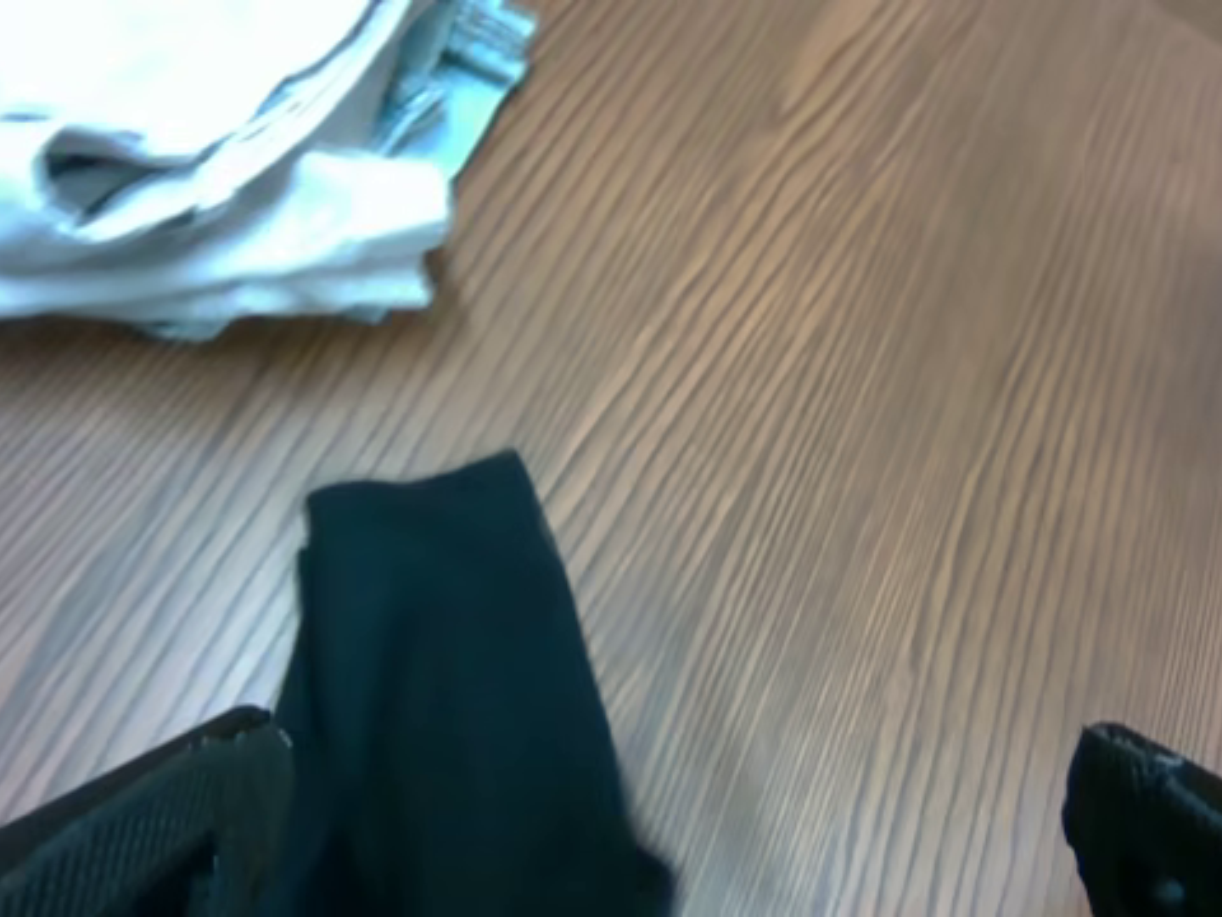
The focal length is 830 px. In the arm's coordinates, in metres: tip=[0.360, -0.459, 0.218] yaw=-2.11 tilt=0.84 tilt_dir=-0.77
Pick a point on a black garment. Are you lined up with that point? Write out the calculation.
Black garment: at (454, 778)
Where the gripper would land, going straight down: (522, 764)
Error right in the picture: about -0.022 m
Error up in the picture: about -0.005 m
Picture right, in the arm's axes = (cos(yaw), sin(yaw)) = (cos(-2.11), sin(-2.11)) = (-0.513, -0.858)
Picture up, in the arm's axes = (-sin(yaw), cos(yaw)) = (0.858, -0.513)
Move = error right * picture right + error up * picture up = -0.022 * (-0.513, -0.858) + (-0.005) * (0.858, -0.513) = (0.007, 0.021) m
New position = tip + move = (0.360, -0.459) + (0.007, 0.021) = (0.367, -0.438) m
Length of the move = sqrt(0.007^2 + 0.021^2) = 0.022 m
Lined up (within 0.02 m)? 0.022 >= 0.02, so no
